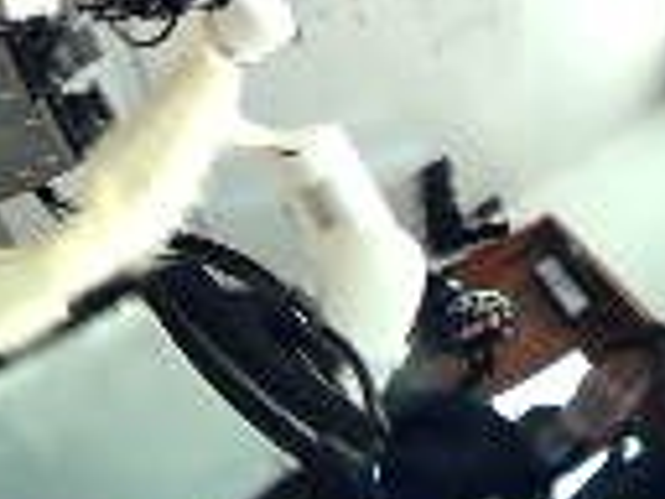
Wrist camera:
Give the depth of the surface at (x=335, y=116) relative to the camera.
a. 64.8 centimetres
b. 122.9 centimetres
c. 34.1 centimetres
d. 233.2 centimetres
b.
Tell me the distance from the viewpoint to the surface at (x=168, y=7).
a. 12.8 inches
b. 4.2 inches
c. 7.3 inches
c.
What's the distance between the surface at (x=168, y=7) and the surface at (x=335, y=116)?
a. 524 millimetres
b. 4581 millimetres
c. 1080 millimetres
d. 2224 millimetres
c.
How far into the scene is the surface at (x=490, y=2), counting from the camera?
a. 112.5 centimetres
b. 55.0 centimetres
a.
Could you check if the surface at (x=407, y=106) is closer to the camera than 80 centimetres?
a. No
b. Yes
a.
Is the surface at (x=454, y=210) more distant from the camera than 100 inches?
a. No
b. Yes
a.
